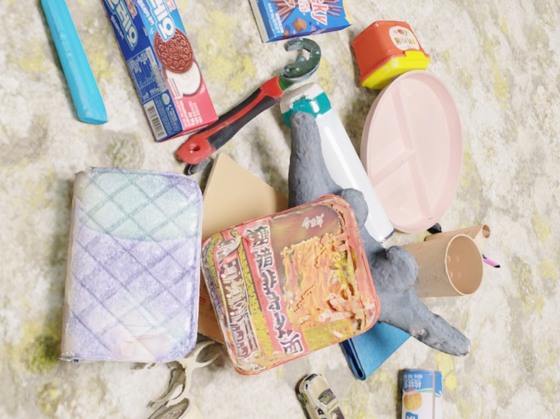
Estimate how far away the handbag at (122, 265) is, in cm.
70.4
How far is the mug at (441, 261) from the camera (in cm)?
99.2
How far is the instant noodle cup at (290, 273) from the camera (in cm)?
79.2
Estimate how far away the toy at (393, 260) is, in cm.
86.2
